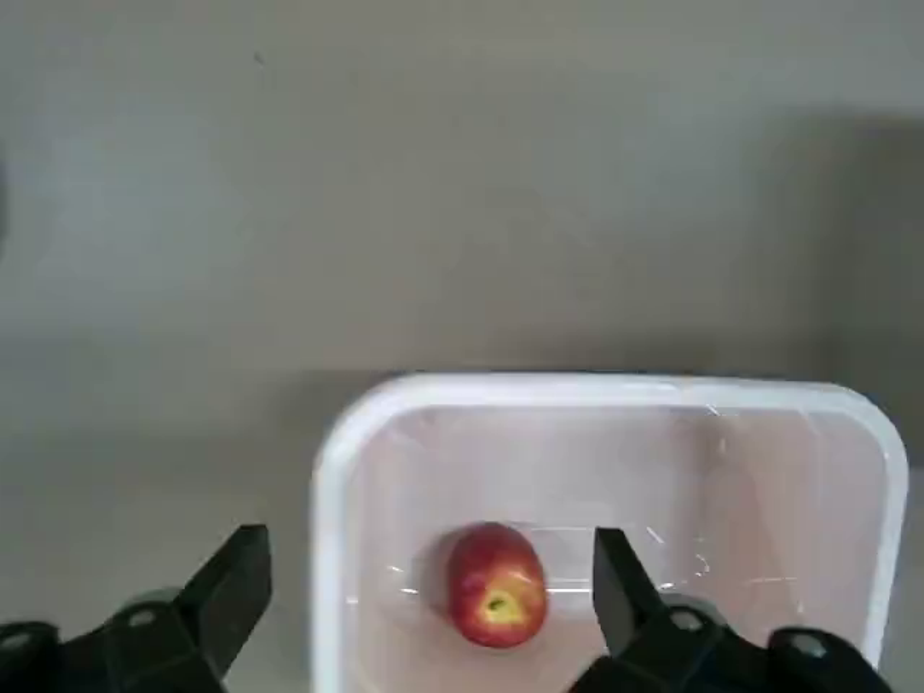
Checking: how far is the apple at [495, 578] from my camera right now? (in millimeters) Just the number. 376
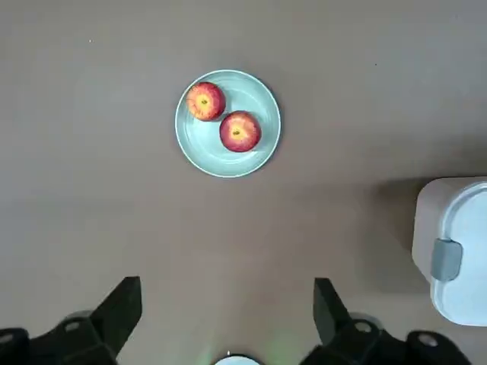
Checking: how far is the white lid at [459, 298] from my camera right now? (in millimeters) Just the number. 459
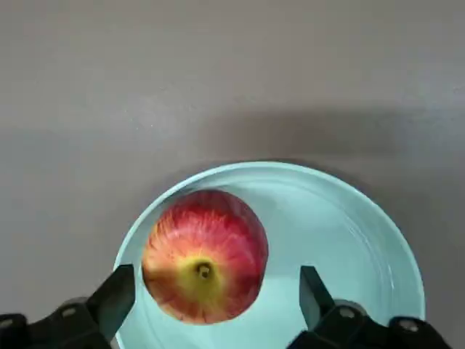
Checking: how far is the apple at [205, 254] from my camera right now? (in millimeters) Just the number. 139
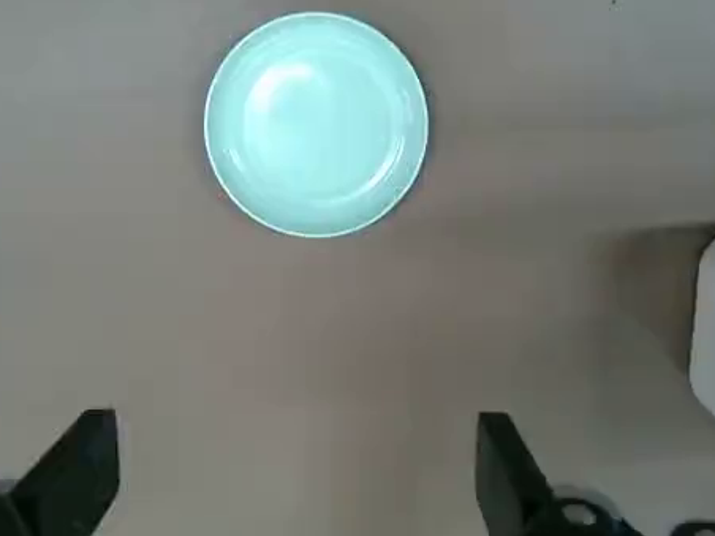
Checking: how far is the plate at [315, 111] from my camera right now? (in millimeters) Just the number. 556
